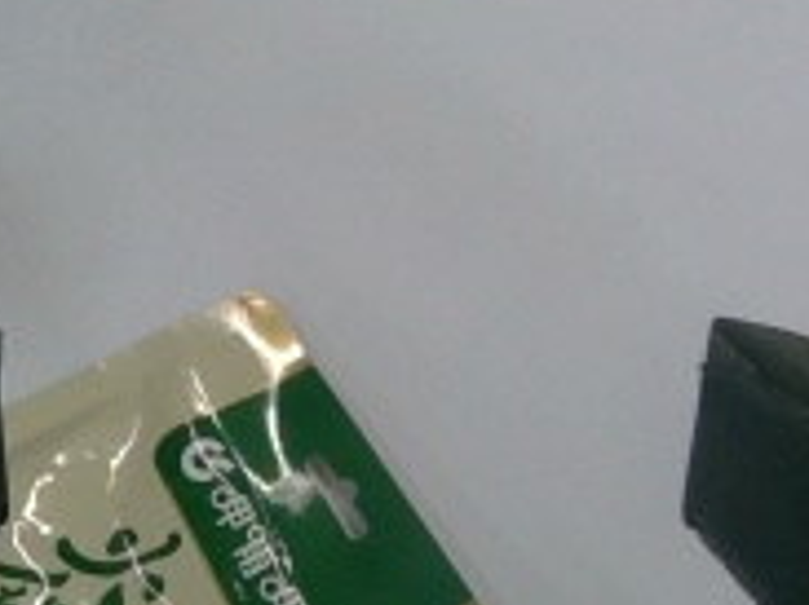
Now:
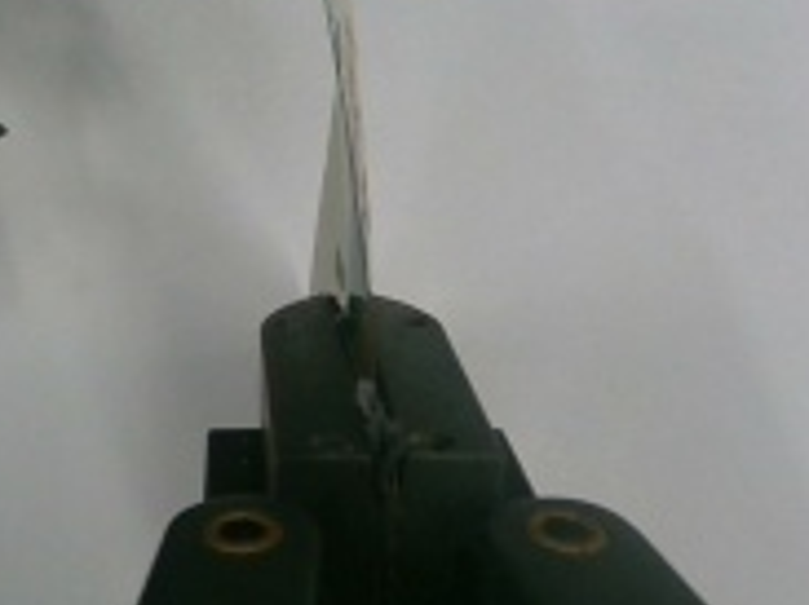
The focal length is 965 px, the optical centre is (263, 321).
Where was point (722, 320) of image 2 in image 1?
[587, 364]
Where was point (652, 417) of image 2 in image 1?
[548, 488]
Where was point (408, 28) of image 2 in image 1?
[175, 157]
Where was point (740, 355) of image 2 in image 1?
[618, 395]
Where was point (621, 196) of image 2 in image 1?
[441, 266]
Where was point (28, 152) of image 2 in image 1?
out of view
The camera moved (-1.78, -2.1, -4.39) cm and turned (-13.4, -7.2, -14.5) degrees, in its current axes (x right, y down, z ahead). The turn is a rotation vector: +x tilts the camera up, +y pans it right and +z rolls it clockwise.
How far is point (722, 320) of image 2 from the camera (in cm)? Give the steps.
Match in image 1: (587, 364)
Lens distortion: small
Without the rotation = (587, 364) rotated by (13.4, 7.2, 14.5) degrees = (737, 236)
Shift in y = 236 − 320 = -84 px
Pixels from centre = 236 − 321 = -85 px
Depth = (focal length × move down − pixels from centre × move ahead) / shift = (965 × (-2.1) − (-85) × (-4.39)) / (-84) = (-2026.5 − 373.15) / (-84) = -2399.65 / (-84) = 28.6 cm
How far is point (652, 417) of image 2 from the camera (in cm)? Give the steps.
Match in image 1: (548, 488)
Lens distortion: small
Without the rotation = (548, 488) rotated by (13.4, 7.2, 14.5) degrees = (653, 348)
Shift in y = 348 − 417 = -69 px
Pixels from centre = 348 − 321 = 27 px
Depth = (focal length × move down − pixels from centre × move ahead) / shift = (965 × (-2.1) − 27 × (-4.39)) / (-69) = (-2026.5 − (-118.53)) / (-69) = -1907.97 / (-69) = 27.7 cm
